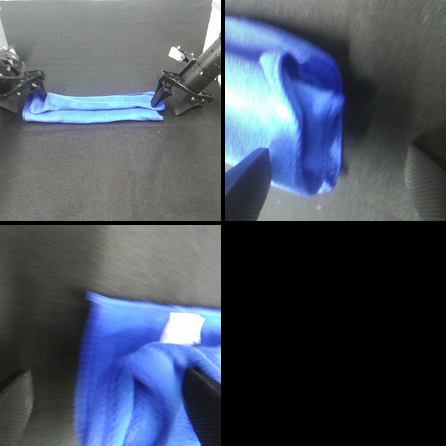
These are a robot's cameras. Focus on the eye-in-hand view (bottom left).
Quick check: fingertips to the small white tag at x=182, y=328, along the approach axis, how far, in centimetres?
4.1 centimetres

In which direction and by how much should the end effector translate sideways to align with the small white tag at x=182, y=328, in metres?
Right: 0.051 metres

